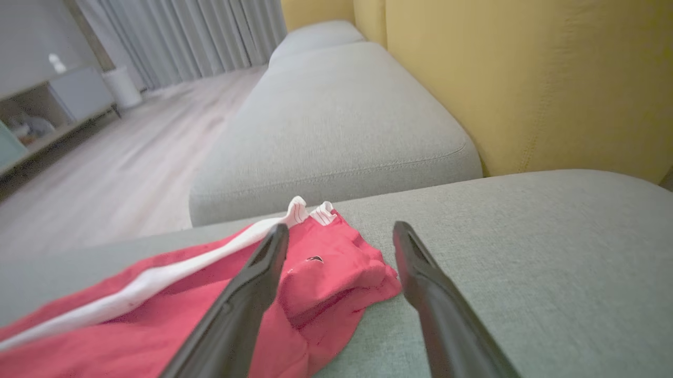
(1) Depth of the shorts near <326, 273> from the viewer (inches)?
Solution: I'd say 7.4 inches.
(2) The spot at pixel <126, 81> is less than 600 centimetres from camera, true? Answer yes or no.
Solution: Yes.
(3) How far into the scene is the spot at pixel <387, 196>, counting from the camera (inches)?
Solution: Somewhere near 13.1 inches.
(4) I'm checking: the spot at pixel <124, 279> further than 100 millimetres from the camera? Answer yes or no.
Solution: Yes.
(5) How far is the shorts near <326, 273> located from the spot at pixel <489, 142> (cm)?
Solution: About 42.4 centimetres.
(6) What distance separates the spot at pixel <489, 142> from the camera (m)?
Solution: 0.459 metres.
